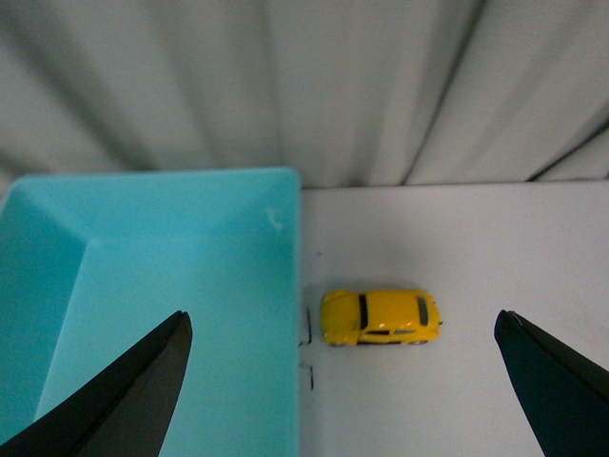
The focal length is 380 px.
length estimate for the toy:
0.102m
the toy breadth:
0.046m
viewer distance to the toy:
0.309m
